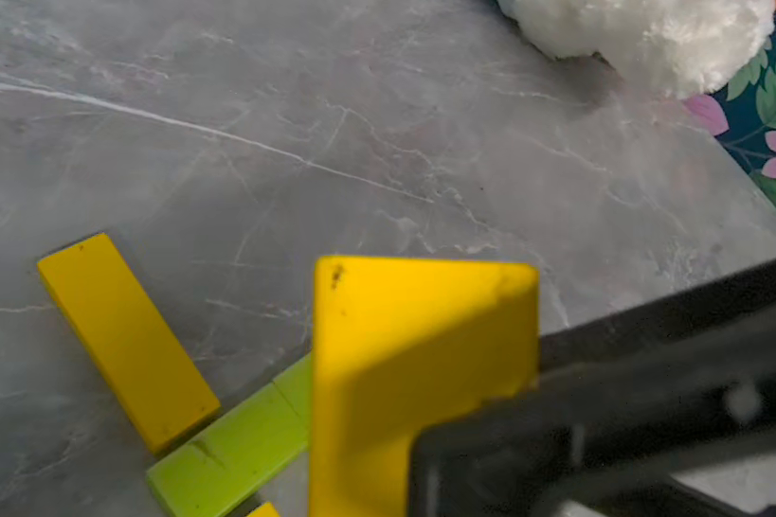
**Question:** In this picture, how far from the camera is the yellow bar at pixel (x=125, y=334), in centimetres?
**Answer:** 26

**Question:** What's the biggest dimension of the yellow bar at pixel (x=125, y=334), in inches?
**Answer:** 4

